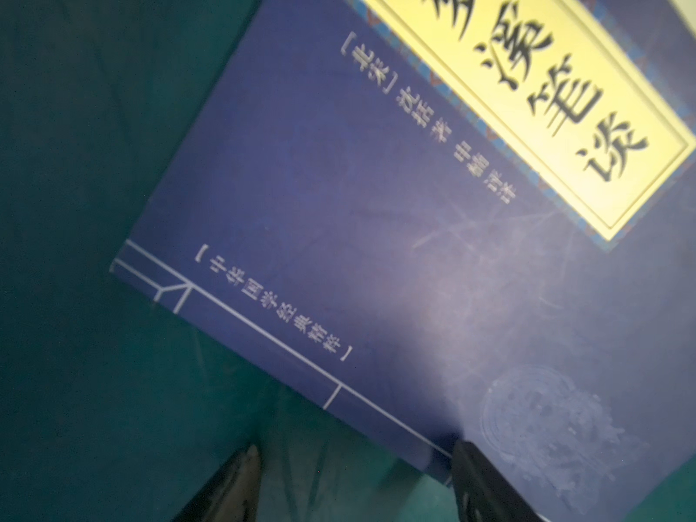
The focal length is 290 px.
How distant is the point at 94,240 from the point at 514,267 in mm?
119

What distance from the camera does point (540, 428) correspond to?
0.097 m

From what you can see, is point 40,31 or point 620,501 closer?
point 40,31

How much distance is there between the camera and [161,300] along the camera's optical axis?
0.084 meters

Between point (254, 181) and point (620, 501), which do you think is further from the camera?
point (620, 501)

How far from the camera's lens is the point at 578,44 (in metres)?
0.075

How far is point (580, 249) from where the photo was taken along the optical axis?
0.086 metres

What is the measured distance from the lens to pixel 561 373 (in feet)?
0.307

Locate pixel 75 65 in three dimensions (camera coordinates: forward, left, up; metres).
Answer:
(0.076, 0.067, 0.045)

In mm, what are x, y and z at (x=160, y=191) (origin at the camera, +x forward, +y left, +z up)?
(81, 50, 18)

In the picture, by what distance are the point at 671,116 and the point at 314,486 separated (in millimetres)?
152

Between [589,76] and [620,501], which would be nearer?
[589,76]

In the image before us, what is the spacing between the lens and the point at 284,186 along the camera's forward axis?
7.9 cm

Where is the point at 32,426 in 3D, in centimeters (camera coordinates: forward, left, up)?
(8.8, 9.3, -4.6)

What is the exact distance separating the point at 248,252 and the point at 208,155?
2.6 centimetres

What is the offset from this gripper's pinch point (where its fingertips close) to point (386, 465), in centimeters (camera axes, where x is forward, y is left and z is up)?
(0.5, -1.0, -1.4)

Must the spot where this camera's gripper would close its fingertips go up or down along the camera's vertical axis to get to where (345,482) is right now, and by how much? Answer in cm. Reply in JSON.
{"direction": "down", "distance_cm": 1.9}

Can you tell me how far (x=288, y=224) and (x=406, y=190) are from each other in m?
0.034

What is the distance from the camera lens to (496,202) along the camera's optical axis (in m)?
0.082

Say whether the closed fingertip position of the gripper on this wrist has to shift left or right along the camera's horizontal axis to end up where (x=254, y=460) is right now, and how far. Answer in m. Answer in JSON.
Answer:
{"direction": "left", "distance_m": 0.032}

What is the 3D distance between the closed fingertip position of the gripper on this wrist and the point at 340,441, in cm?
0.8

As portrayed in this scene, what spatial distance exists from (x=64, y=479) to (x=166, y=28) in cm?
12.6

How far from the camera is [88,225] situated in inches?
3.21

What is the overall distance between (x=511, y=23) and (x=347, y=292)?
0.078 metres

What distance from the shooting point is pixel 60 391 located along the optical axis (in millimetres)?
87
